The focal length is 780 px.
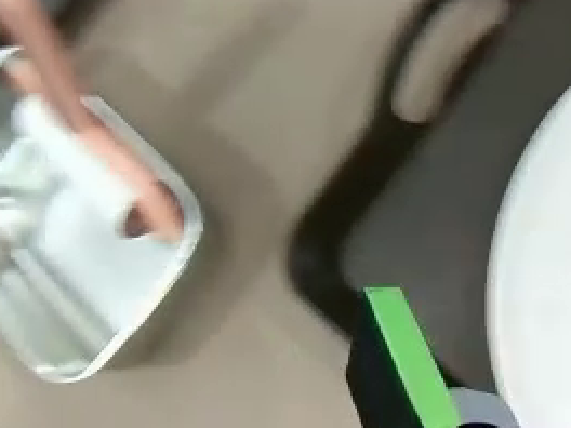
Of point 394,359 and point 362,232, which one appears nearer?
point 394,359

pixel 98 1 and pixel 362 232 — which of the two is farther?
pixel 98 1

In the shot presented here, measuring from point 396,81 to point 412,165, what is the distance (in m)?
0.05

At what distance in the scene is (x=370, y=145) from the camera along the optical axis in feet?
1.33

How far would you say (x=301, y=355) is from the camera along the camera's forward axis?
0.40m

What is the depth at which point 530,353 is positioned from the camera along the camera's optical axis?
349 mm

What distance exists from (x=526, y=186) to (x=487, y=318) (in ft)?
0.21

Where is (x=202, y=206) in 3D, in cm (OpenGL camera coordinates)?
(-4.6, 0.4, -43.4)

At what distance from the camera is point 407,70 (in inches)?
15.88

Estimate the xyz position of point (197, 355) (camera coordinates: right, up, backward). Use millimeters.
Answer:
(-46, -78, -422)

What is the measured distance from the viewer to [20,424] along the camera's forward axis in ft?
1.50

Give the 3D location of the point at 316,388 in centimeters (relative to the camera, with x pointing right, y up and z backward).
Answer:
(1.8, -8.9, -39.6)

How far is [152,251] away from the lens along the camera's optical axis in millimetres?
441

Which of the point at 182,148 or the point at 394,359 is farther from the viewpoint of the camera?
the point at 182,148

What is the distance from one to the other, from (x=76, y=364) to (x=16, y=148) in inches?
6.23

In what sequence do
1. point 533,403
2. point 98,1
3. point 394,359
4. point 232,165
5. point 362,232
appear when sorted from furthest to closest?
point 98,1, point 232,165, point 362,232, point 533,403, point 394,359

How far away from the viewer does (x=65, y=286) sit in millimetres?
459

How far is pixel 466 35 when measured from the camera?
395 mm

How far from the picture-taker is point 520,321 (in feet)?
1.15

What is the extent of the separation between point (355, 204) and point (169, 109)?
128 millimetres

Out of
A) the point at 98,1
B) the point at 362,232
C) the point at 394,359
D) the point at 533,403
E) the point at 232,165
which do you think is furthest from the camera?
the point at 98,1

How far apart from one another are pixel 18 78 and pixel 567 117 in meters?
0.30
